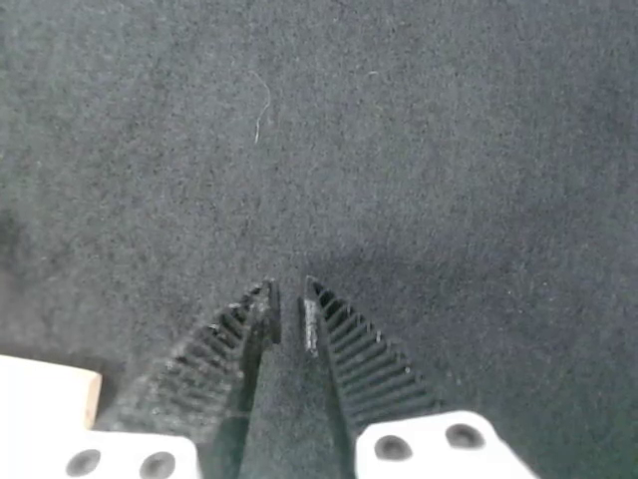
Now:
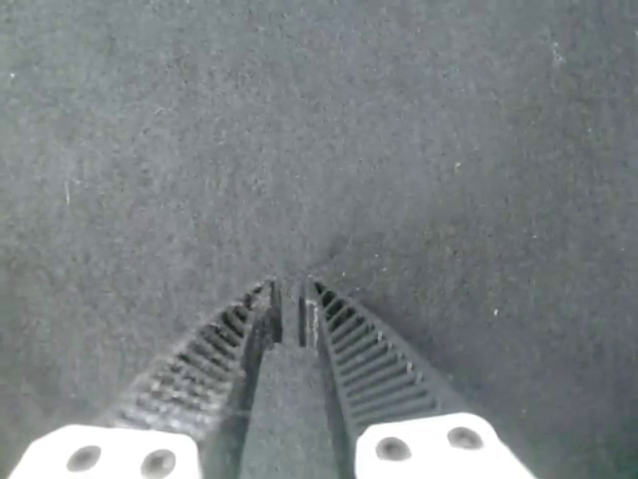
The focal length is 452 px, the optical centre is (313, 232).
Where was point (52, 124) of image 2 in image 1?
[258, 50]
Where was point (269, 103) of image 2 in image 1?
[484, 100]
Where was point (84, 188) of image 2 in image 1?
[274, 128]
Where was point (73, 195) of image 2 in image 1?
[261, 131]
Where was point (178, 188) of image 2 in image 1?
[370, 158]
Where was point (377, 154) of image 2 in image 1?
[574, 185]
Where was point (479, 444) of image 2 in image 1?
on the gripper
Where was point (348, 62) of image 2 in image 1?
[572, 85]
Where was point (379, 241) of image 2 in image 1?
[551, 271]
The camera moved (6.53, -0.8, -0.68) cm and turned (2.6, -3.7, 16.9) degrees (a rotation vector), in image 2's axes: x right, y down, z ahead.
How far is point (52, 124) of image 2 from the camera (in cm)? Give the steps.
Same point in image 1: (258, 50)
Lens distortion: small
Corrected for the turn = (258, 50) rotated by (-2.6, 3.7, -16.9) degrees = (241, 94)
Shift in x = 241 - 52 = 189 px
Pixels from centre = 241 - 313 = -72 px
Depth = (focal length * move right - pixels from centre * move ahead) / shift = (452 * 6.53 - (-72) * (-0.68)) / 189 = (2951.56 - 48.96) / 189 = 2902.6 / 189 = 15.4 cm
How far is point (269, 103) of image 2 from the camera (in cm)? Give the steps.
Same point in image 1: (484, 100)
Lens distortion: small
Corrected for the turn = (484, 100) rotated by (-2.6, 3.7, -16.9) degrees = (471, 70)
Shift in x = 471 - 269 = 202 px
Pixels from centre = 471 - 313 = 158 px
Depth = (focal length * move right - pixels from centre * move ahead) / shift = (452 * 6.53 - 158 * (-0.68)) / 202 = (2951.56 - (-107.44)) / 202 = 3059 / 202 = 15.1 cm
